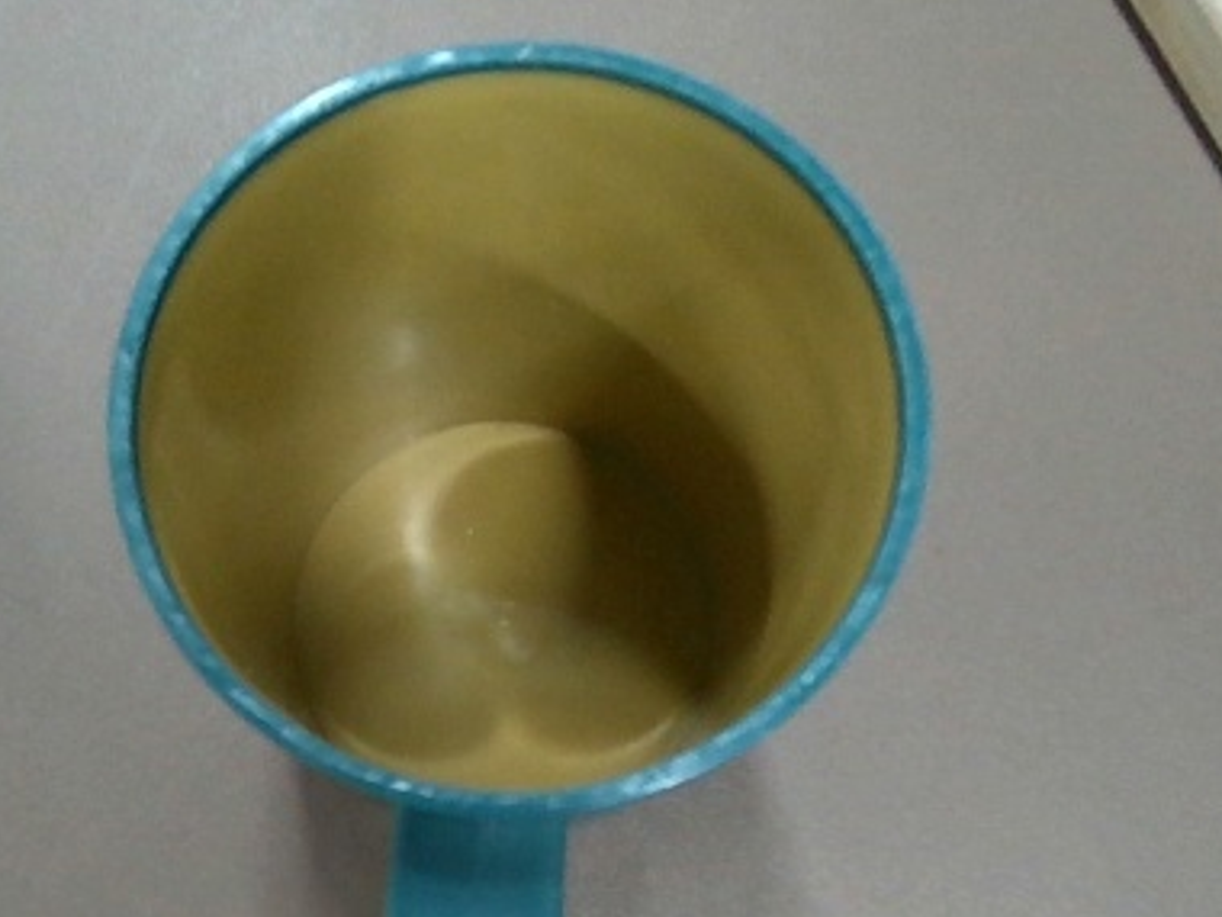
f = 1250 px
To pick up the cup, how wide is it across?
7.2 centimetres
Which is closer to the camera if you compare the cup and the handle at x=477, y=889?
The handle
